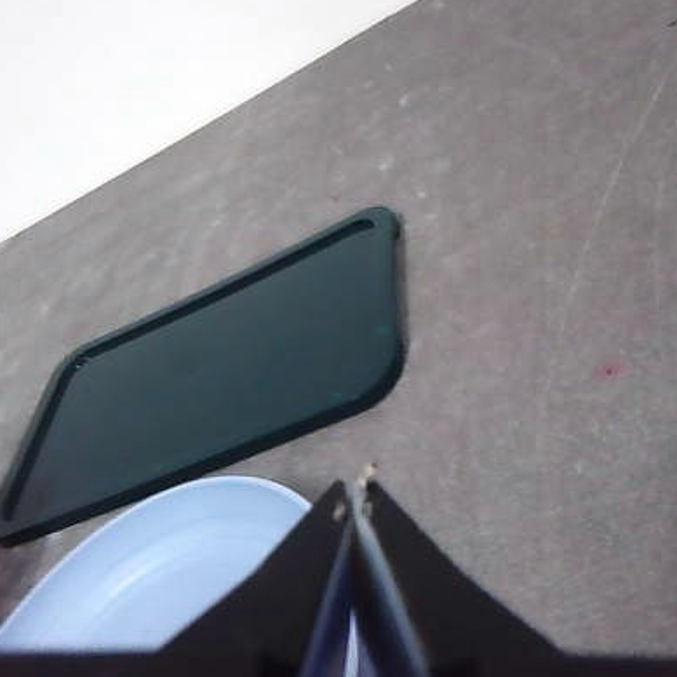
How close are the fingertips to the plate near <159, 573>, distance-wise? approx. 0.261 metres
